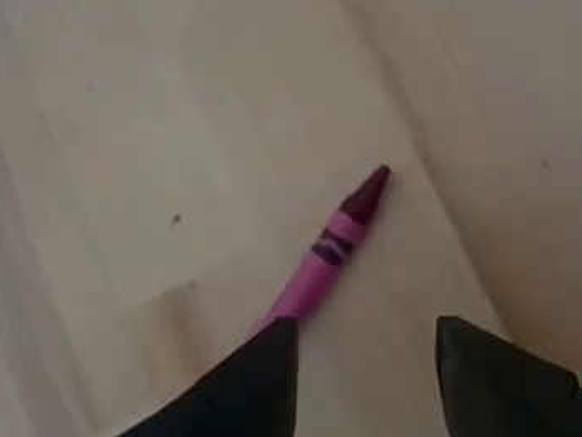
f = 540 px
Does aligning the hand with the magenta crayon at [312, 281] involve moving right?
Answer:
Nope
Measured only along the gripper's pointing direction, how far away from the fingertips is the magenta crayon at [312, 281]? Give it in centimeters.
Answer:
Approx. 3.0 centimeters.
